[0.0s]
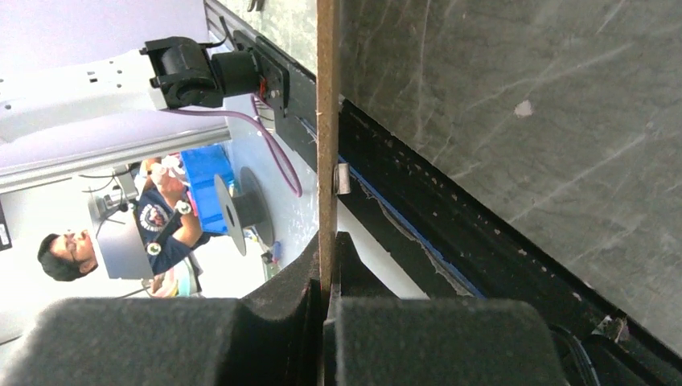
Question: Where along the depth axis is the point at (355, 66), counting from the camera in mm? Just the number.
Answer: 326

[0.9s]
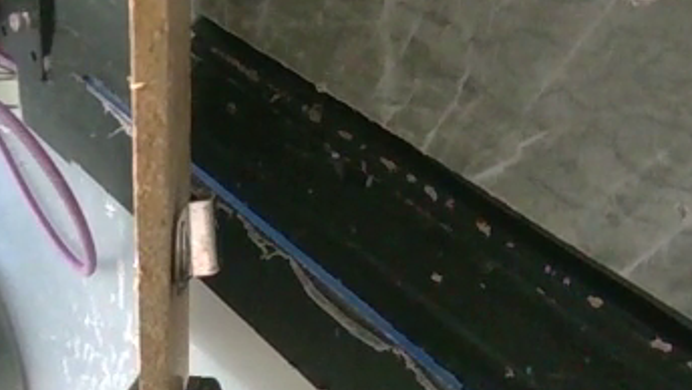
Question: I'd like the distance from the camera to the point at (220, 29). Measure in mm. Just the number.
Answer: 357

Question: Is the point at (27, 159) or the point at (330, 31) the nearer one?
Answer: point at (330, 31)

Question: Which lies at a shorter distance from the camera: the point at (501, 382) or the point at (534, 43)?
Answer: point at (534, 43)

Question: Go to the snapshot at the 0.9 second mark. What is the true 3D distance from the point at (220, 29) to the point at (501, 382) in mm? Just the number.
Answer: 177

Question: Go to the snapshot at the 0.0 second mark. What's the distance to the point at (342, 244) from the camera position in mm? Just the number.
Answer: 122

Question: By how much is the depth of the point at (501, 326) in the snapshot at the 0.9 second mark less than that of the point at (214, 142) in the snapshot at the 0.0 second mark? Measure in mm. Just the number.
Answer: 579

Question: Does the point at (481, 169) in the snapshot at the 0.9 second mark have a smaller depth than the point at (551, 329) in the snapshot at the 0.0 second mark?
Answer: No

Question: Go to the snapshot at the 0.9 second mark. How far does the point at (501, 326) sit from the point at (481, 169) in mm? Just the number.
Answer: 51

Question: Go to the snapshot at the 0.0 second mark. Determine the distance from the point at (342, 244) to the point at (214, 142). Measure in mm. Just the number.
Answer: 821

